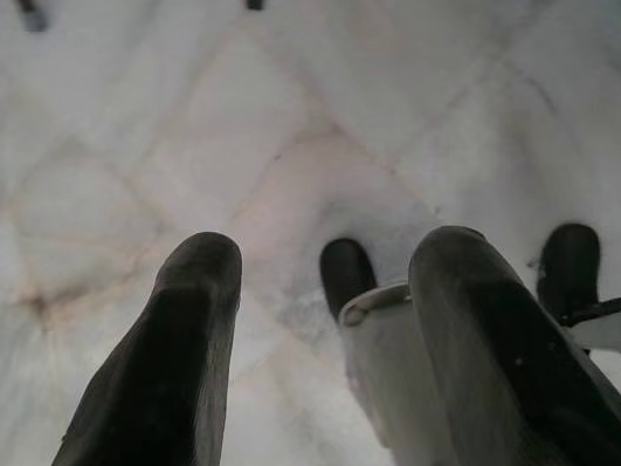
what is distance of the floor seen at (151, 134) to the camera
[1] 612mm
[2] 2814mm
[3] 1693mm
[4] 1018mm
[1]
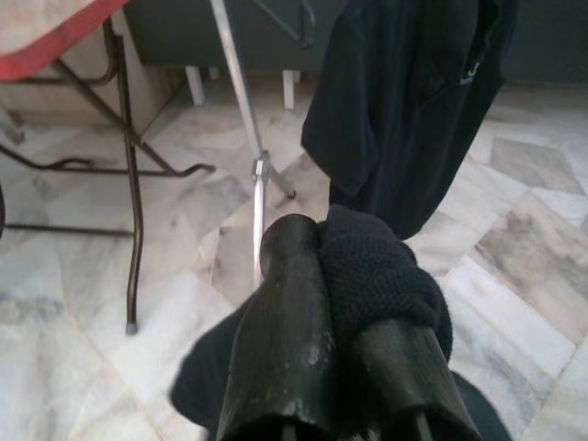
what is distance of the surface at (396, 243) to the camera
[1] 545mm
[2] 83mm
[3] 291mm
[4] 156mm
[2]
